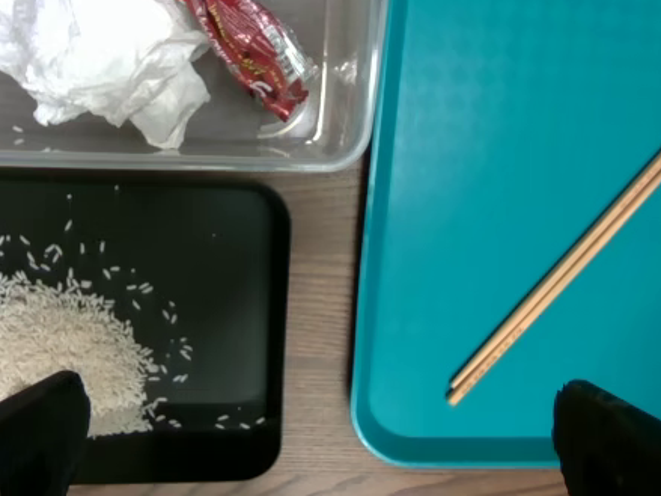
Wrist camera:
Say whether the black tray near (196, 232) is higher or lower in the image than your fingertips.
higher

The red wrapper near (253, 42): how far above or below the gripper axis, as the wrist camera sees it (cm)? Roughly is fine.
4 up

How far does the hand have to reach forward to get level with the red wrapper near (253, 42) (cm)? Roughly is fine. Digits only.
21

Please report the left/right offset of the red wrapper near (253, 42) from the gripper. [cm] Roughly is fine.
4 left

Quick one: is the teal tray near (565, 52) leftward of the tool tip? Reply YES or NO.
NO

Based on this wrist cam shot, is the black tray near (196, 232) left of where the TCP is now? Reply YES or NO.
YES

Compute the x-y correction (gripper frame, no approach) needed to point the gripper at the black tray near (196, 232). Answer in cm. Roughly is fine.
8 left, 7 down

